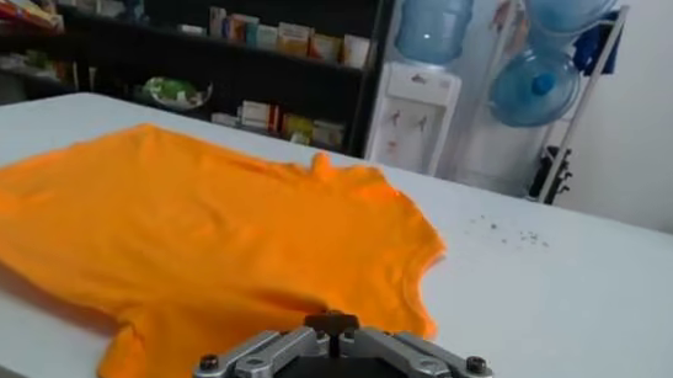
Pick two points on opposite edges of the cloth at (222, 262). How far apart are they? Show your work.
Actual size: about 42.6 cm
Endpoints: (22, 278), (444, 246)
Size in the image = sqrt((444 - 22)^2 + (278 - 246)^2) = 423 px
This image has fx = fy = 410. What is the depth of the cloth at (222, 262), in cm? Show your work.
Depth = focal length * actual size / size in the image = 410 * 42.6 / 423 = 41.3 cm
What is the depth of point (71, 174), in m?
0.529
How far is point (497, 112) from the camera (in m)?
1.515
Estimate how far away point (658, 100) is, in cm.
160.6
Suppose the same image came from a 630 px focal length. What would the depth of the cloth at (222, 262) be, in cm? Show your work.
Depth = focal length * actual size / size in the image = 630 * 42.6 / 423 = 63.4 cm
